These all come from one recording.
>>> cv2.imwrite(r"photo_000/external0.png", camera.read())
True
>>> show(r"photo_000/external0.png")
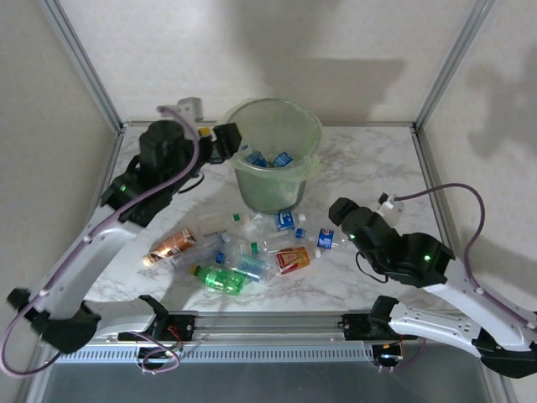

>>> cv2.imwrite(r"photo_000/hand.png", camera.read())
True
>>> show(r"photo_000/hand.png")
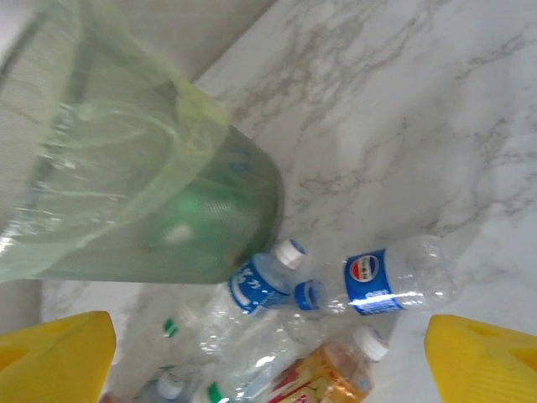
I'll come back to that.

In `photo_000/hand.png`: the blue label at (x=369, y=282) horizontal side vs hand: Right.
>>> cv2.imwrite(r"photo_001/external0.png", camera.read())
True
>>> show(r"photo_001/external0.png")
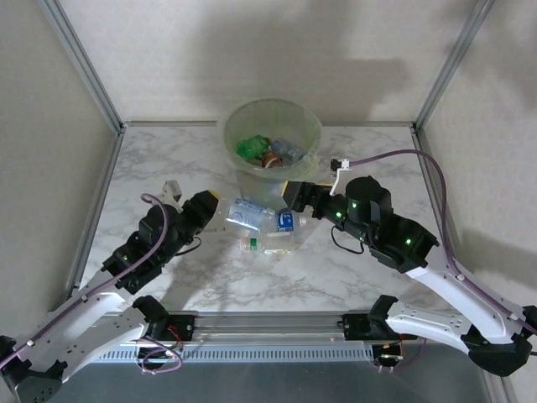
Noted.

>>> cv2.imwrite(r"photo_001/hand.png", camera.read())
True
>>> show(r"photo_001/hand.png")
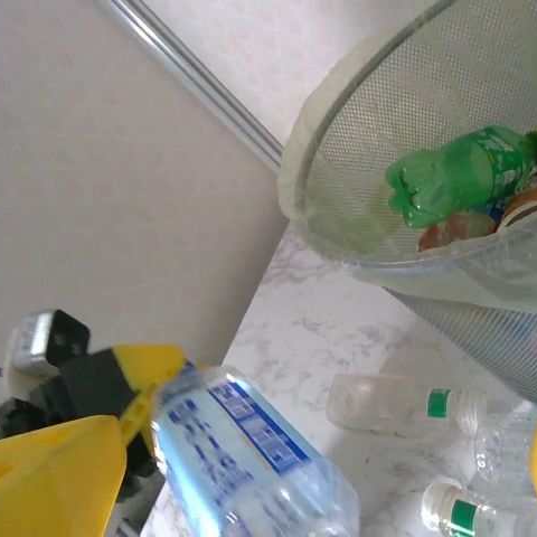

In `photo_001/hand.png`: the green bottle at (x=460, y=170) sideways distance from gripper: Right 10.3 cm.
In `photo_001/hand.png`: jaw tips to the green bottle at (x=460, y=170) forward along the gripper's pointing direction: 27.9 cm.
